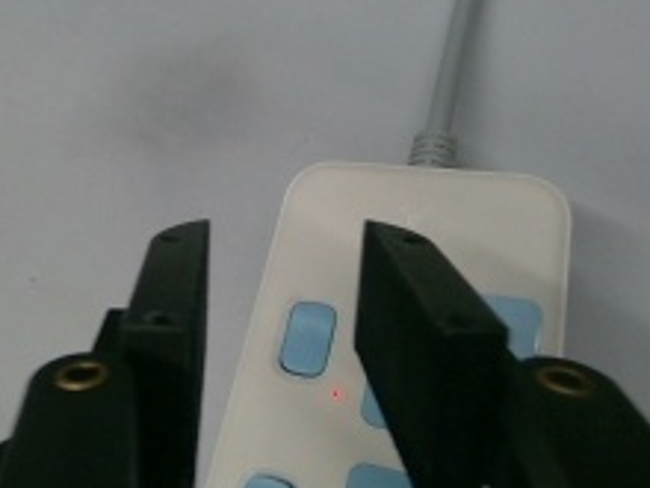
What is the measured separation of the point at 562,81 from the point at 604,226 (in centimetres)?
4.8

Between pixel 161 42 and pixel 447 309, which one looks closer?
pixel 447 309

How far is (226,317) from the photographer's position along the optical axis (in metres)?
0.190

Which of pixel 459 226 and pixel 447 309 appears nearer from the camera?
pixel 447 309

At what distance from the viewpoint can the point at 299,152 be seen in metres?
0.210

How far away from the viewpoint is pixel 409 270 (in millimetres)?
91

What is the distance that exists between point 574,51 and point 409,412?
158 millimetres

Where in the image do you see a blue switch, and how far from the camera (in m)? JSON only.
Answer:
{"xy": [308, 338], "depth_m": 0.153}

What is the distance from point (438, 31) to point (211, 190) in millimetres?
93

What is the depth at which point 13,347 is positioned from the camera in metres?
0.200

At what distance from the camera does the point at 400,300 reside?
0.091 metres

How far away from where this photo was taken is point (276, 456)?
0.143m

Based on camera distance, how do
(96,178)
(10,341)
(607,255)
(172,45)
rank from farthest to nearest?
(172,45), (96,178), (10,341), (607,255)

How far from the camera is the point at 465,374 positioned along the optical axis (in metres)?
0.077

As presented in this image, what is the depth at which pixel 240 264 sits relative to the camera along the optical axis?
0.647 feet

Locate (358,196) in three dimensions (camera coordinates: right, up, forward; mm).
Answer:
(8, 12, 168)

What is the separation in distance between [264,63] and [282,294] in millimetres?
105

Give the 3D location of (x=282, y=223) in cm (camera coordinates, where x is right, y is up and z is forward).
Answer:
(-1.2, 0.5, 16.8)
